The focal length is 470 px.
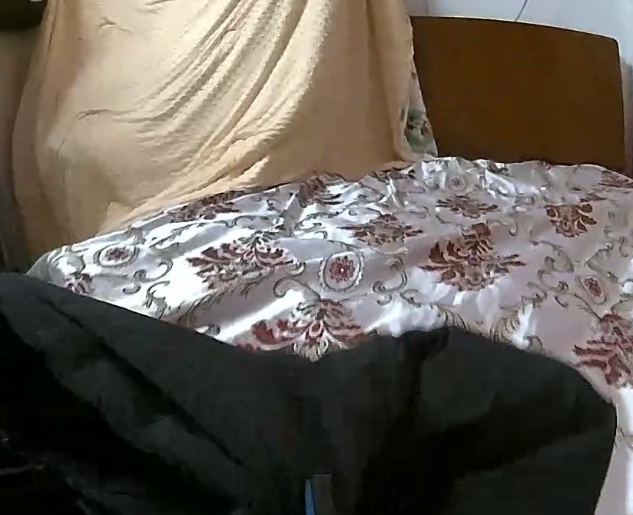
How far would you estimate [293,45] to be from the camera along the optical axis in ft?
3.977

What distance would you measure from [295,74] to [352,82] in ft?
0.747

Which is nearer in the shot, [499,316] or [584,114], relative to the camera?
[499,316]

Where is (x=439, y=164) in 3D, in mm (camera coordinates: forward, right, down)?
(1309, 350, -276)

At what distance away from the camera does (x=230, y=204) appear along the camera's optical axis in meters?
0.978

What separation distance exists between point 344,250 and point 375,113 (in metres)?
0.835

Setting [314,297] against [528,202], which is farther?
[528,202]

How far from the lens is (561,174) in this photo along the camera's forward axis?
4.154ft

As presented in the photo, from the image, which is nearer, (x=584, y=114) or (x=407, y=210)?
(x=407, y=210)

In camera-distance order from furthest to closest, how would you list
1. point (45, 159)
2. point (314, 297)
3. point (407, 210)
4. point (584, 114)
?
point (584, 114), point (45, 159), point (407, 210), point (314, 297)

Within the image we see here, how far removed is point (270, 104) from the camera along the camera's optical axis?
1175 millimetres

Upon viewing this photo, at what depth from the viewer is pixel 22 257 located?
1261mm

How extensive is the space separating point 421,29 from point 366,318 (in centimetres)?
121.3

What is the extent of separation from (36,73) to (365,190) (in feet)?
3.369

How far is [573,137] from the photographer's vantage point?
137.3cm

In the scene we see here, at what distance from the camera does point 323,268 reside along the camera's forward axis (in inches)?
26.52

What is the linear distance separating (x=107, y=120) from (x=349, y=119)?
674 millimetres

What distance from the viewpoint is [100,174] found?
1.129 meters

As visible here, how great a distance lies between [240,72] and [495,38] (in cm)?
82.1

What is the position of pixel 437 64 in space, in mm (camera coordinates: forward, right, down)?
(1414, 392, -637)

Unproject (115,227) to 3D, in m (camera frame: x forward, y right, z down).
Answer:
(1.048, -0.466, -0.087)

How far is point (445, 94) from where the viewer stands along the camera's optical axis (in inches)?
56.37

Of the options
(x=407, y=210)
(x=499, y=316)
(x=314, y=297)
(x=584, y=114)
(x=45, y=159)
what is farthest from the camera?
(x=584, y=114)
